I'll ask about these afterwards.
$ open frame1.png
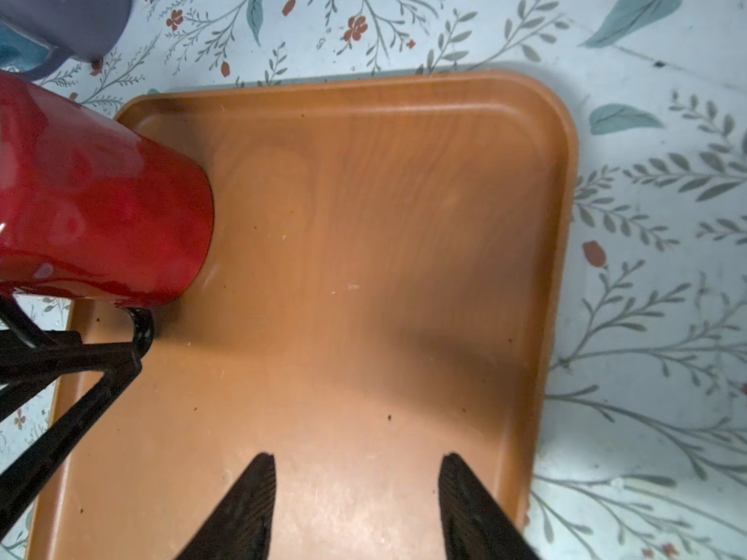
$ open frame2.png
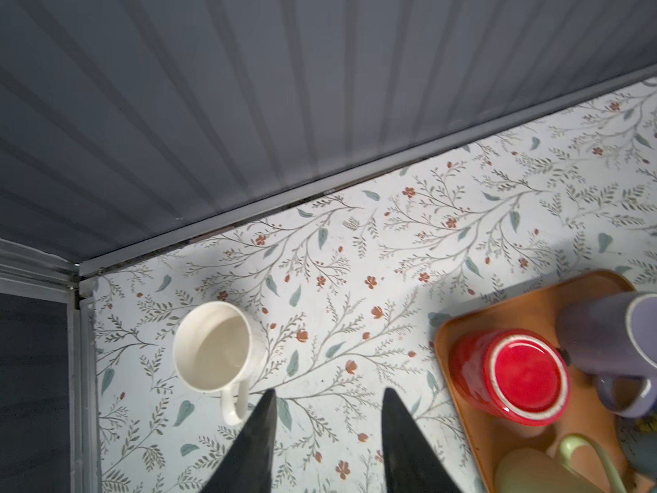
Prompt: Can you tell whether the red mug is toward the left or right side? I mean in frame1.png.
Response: left

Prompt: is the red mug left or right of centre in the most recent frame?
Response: right

